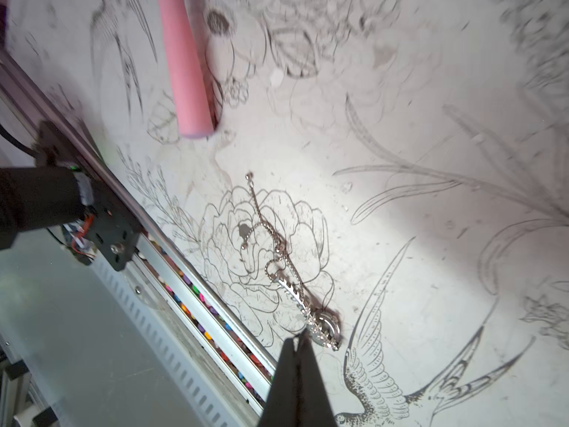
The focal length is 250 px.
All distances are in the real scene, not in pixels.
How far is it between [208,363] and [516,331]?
25.8 cm

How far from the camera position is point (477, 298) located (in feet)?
0.468

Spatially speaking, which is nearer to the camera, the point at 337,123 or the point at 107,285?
the point at 337,123

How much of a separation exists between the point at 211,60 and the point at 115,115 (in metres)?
0.140

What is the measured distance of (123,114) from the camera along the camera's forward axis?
264 mm

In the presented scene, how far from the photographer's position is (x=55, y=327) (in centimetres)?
43.3

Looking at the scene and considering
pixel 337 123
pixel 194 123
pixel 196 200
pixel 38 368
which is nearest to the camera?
pixel 337 123

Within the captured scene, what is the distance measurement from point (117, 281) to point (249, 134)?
0.255 m

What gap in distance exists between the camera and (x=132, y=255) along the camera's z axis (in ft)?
0.981

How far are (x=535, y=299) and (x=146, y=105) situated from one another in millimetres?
325

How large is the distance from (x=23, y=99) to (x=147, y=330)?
1.117ft

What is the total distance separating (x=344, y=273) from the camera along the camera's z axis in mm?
180

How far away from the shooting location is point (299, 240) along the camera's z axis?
0.632 ft

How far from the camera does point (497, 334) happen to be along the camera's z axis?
0.141 meters

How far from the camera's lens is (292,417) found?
2.45 inches

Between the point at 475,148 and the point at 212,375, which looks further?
the point at 212,375

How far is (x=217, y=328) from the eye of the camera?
0.832 ft

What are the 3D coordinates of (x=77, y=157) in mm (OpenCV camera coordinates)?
(-246, -63, 308)

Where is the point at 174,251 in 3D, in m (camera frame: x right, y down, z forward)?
(-0.114, 0.037, 0.265)

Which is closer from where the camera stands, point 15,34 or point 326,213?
point 326,213

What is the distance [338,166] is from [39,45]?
15.82 inches

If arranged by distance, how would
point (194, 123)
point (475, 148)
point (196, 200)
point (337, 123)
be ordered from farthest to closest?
1. point (196, 200)
2. point (194, 123)
3. point (337, 123)
4. point (475, 148)

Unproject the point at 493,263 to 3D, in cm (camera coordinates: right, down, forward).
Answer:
(11.9, 2.6, 13.6)
